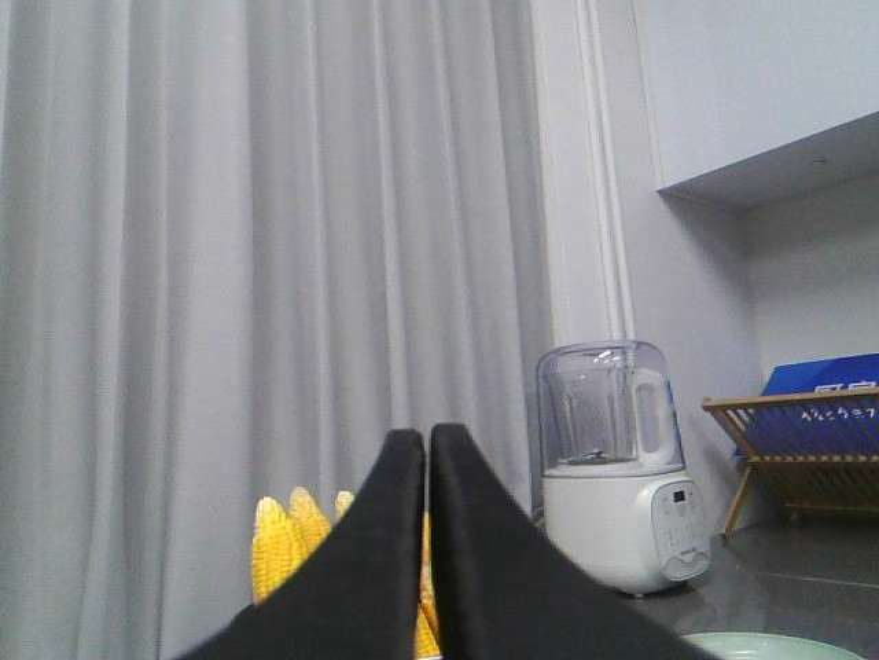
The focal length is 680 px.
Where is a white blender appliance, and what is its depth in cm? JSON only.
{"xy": [624, 514], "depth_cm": 97.1}
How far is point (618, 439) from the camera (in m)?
1.11
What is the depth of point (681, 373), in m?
1.46
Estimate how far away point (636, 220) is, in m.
1.47
